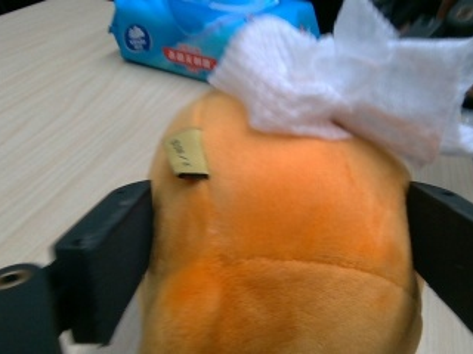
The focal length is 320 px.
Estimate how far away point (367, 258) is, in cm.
7.3
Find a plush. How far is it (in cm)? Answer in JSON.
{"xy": [281, 276], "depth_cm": 7.0}
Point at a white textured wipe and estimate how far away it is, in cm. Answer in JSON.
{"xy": [374, 84], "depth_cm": 8.8}
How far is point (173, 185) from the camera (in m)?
0.09
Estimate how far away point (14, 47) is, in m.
0.37
